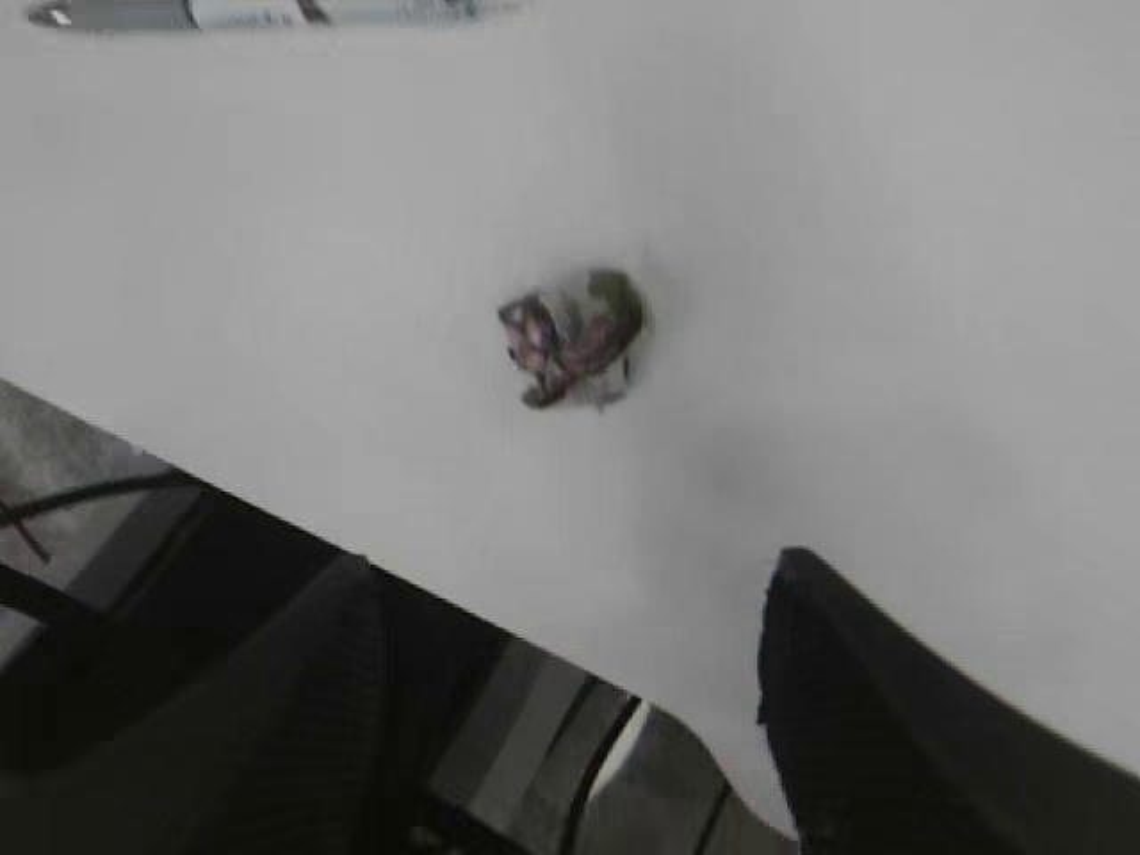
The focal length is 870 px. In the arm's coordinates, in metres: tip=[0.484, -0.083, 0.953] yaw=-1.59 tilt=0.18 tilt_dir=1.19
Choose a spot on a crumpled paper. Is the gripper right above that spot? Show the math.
Crumpled paper: pixel (574, 341)
Spot straight below the gripper: (638, 297)
Error right in the image ≈ -0.018 m
Error up in the image ≈ -0.010 m
Image right, in the arm's axes = (cos(yaw), sin(yaw)) = (cos(-1.59), sin(-1.59)) = (-0.019, -1.000)
Image up, in the arm's axes = (-sin(yaw), cos(yaw)) = (1.000, -0.019)
Move = error right × image right + error up × image up = -0.018 × (-0.019, -1.000) + (-0.010) × (1.000, -0.019) = (-0.010, 0.018) m
Goal = tip + move = (0.484, -0.083) + (-0.010, 0.018) = (0.474, -0.065) m
Length of the move = √((-0.010)² + 0.018²) = 0.021 m
Lined up (within 0.02 m)? 0.021 ≥ 0.02, so no
